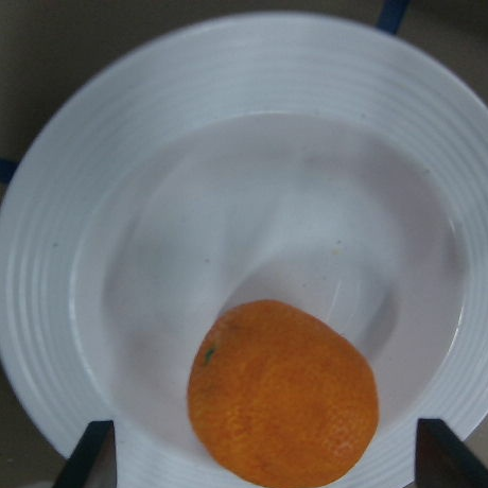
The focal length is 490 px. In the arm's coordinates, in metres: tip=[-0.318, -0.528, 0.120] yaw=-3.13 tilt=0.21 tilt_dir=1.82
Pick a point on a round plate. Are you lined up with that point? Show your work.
Round plate: at (291, 158)
Going straight down, the gripper lands at: (245, 349)
Gap right in the image ≈ 0.026 m
Gap up in the image ≈ 0.076 m
Image right, in the arm's axes = (cos(yaw), sin(yaw)) = (cos(-3.13), sin(-3.13)) = (-1.000, -0.012)
Image up, in the arm's axes = (-sin(yaw), cos(yaw)) = (0.012, -1.000)
Move = gap right · image right + gap up · image up = 0.026 · (-1.000, -0.012) + 0.076 · (0.012, -1.000) = (-0.025, -0.076) m
Goal = tip + move = (-0.318, -0.528) + (-0.025, -0.076) = (-0.343, -0.604) m
Length of the move = √((-0.025)² + (-0.076)²) = 0.080 m
Lined up (within 0.02 m)? 0.080 ≥ 0.02, so no
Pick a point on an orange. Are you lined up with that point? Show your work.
Orange: at (281, 393)
Going straight down, the gripper lands at: (245, 349)
Gap right in the image ≈ 0.014 m
Gap up in the image ≈ -0.015 m
Image right, in the arm's axes = (cos(yaw), sin(yaw)) = (cos(-3.13), sin(-3.13)) = (-1.000, -0.012)
Image up, in the arm's axes = (-sin(yaw), cos(yaw)) = (0.012, -1.000)
Move = gap right · image right + gap up · image up = 0.014 · (-1.000, -0.012) + (-0.015) · (0.012, -1.000) = (-0.014, 0.015) m
Goal = tip + move = (-0.318, -0.528) + (-0.014, 0.015) = (-0.332, -0.513) m
Length of the move = √((-0.014)² + 0.015²) = 0.021 m
Lined up (within 0.02 m)? 0.021 ≥ 0.02, so no
